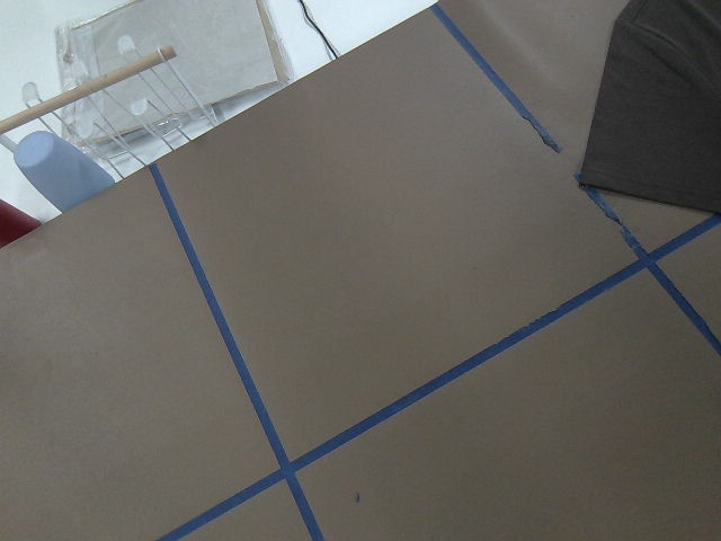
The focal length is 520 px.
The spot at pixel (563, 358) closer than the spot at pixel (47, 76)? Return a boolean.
True
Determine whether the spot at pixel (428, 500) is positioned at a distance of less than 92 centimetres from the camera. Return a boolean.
True
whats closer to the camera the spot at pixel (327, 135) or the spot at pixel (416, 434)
The spot at pixel (416, 434) is nearer the lens.
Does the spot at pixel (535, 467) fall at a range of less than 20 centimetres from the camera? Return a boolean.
False
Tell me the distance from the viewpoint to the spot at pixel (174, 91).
Looks like 79.3 centimetres.
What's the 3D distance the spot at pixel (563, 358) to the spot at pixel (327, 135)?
roughly 35.7 centimetres
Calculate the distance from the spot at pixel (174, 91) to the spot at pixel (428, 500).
They're about 67.1 centimetres apart.
